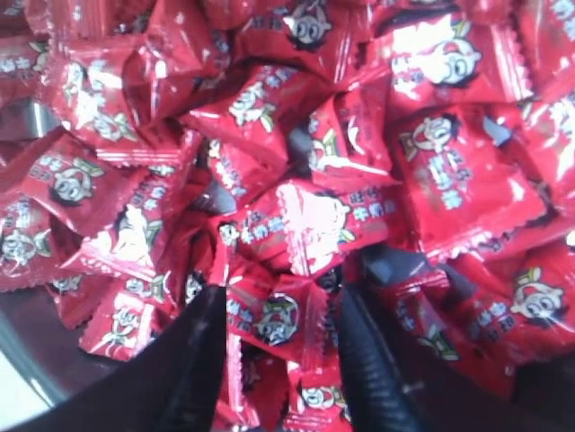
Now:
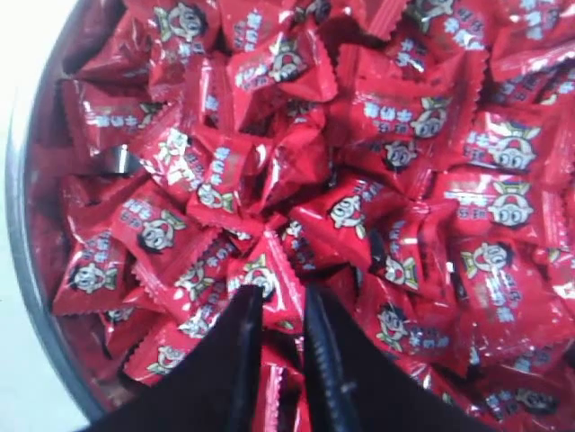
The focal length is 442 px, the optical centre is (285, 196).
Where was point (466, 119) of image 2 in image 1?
out of view
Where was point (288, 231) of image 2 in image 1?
[210, 154]
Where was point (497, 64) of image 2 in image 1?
out of view
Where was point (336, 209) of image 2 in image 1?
[235, 102]
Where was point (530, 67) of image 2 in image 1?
out of view
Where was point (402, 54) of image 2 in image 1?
out of view
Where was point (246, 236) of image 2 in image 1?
[168, 169]
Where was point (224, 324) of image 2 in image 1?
on the gripper
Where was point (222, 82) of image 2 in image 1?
out of view
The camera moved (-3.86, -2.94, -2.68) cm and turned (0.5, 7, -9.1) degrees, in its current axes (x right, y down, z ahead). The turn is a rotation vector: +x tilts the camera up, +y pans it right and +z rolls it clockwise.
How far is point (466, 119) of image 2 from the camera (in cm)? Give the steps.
Match in image 1: out of view, so can't triangulate
Estimated depth ≈ 13.4 cm
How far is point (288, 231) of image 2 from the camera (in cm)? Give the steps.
Match in image 1: (210, 154)
Lens distortion: small
With the camera's turn undone = (210, 154) rotated by (-0.5, -7, 9.1) degrees = (161, 141)
Shift in x = 161 − 288 = -127 px
Pixels from centre = 161 − 285 = -124 px
Depth = (focal length × move right − pixels from centre × move ahead) / shift = (442 × (-3.86) − (-124) × (-2.68)) / (-127) = (-1706.12 − 332.32) / (-127) = -2038.44 / (-127) = 16.1 cm
